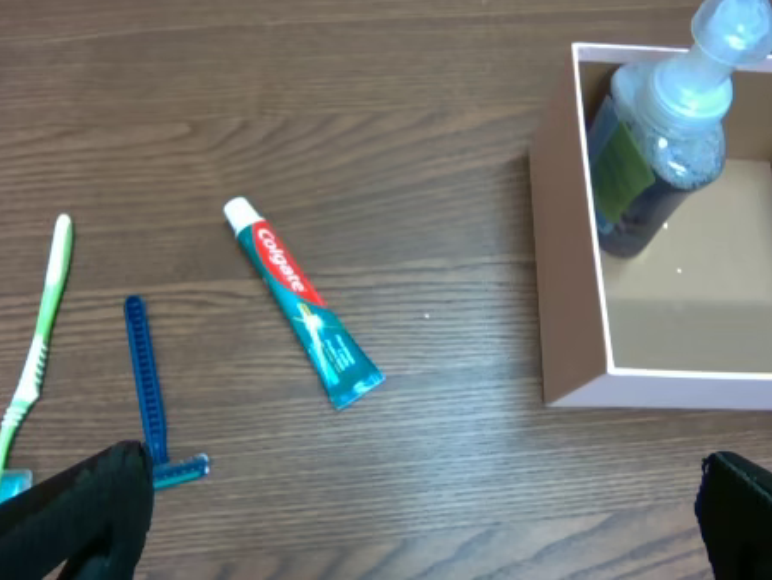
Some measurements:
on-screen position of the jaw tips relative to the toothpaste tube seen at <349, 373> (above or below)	below
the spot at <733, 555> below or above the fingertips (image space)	below
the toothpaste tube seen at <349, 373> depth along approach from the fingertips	19.2 cm
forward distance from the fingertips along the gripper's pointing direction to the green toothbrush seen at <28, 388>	18.0 cm
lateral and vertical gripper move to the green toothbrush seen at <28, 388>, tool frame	left 22.6 cm and down 12.4 cm
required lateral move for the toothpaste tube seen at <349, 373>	left
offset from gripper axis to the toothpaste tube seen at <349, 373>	left 4.6 cm and down 12.1 cm
